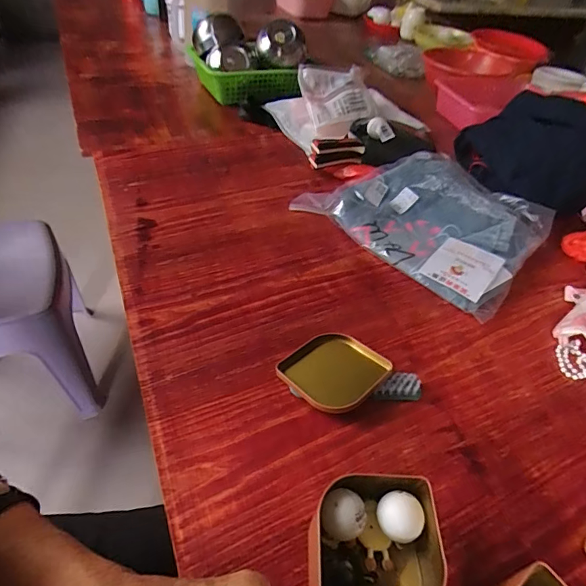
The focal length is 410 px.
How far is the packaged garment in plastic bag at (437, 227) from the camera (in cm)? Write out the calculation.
Opposite edges: (301, 194), (498, 309)
True size ≈ 38.0 cm
Size in the image = sqrt((498 - 301)^2 + (309 - 194)^2) = 228 px
Distance from the camera = focal length * true size / size in the image = 410 * 38.0 / 228 = 68.3 cm
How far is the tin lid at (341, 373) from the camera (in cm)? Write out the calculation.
Opposite edges: (304, 400), (362, 343)
True size ≈ 9.4 cm
Size in the image = sqrt((362 - 304)^2 + (400 - 343)^2) = 81 px
Distance from the camera = focal length * true size / size in the image = 410 * 9.4 / 81 = 47.6 cm
